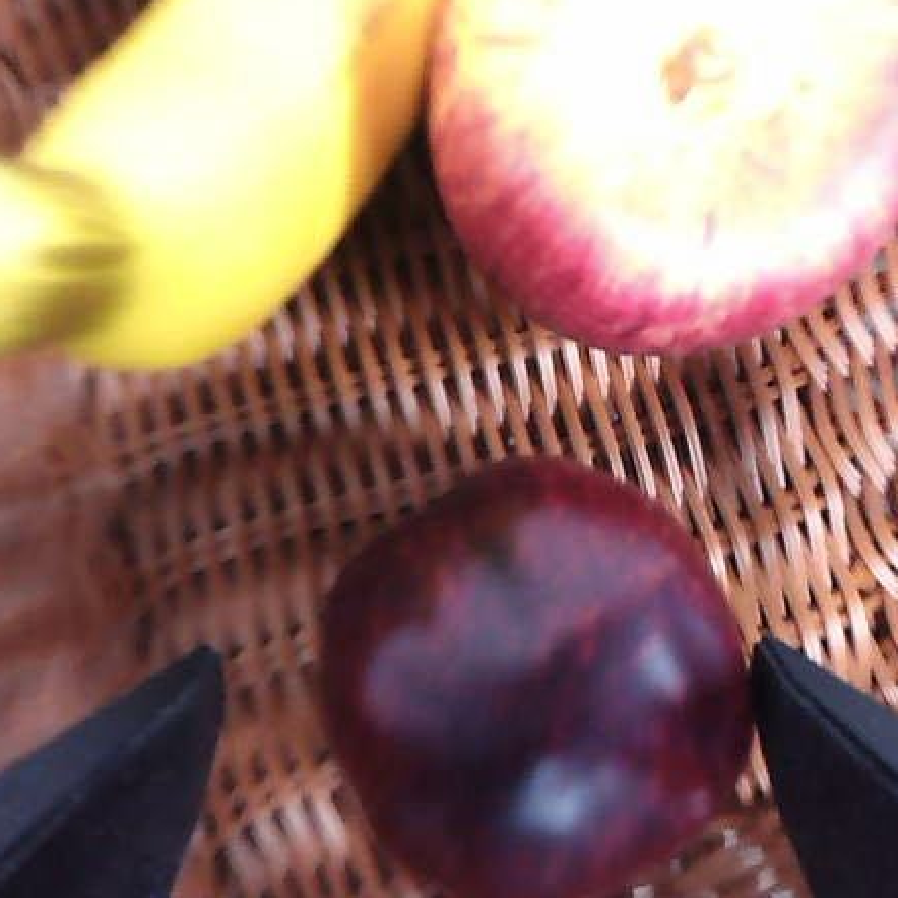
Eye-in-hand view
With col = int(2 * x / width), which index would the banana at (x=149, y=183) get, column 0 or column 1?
Column 0.
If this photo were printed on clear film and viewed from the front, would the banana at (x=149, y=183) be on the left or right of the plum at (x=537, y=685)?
Left.
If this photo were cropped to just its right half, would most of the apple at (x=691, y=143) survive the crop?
Yes.
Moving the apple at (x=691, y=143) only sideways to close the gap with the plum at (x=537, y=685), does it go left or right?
Left.
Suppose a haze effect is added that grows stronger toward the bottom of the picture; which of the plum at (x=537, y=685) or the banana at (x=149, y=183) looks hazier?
The plum.
